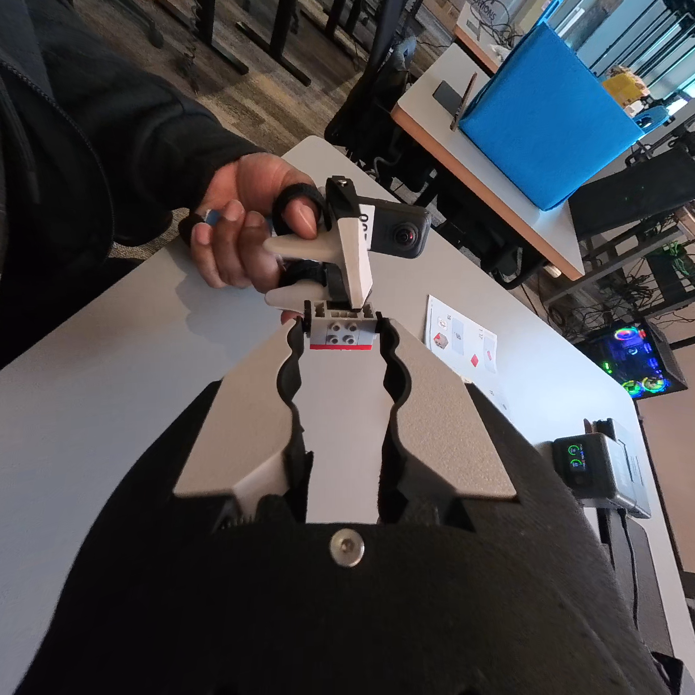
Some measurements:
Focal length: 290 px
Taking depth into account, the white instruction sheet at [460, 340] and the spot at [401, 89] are one thousand one hundred thirty-two millimetres apart.
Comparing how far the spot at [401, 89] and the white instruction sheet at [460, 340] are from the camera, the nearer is the white instruction sheet at [460, 340].
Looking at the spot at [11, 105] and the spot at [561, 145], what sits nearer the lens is the spot at [11, 105].
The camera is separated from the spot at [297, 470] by seventy-five millimetres.
